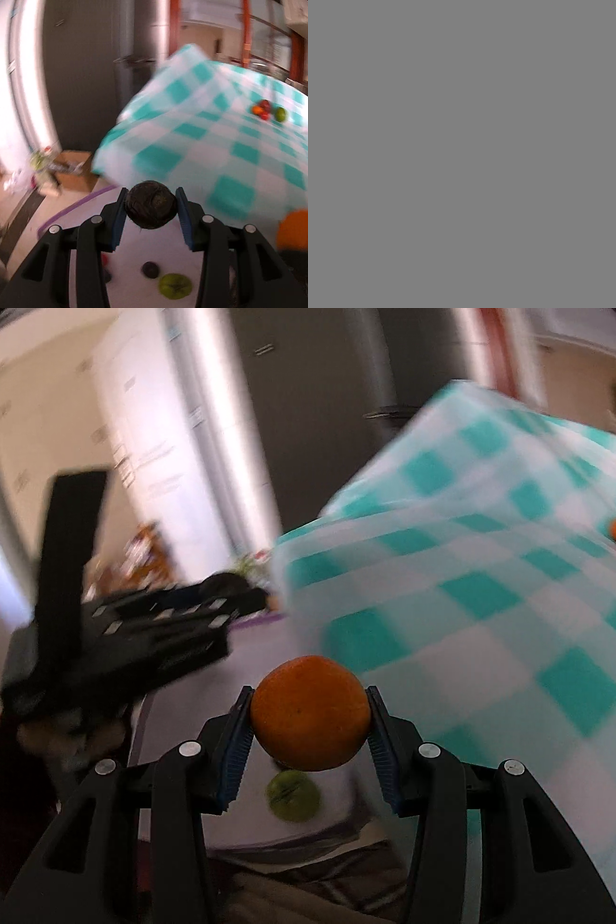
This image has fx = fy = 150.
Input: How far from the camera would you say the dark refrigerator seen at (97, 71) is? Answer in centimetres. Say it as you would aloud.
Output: sixty-four centimetres
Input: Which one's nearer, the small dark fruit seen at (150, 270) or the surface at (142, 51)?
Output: the small dark fruit seen at (150, 270)
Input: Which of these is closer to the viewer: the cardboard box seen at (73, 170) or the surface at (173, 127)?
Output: the surface at (173, 127)
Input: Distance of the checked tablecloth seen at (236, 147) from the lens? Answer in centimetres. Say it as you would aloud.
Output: twenty-four centimetres
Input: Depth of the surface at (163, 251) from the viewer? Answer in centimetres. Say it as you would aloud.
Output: thirty centimetres
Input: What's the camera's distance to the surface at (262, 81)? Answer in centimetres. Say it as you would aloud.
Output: forty-six centimetres
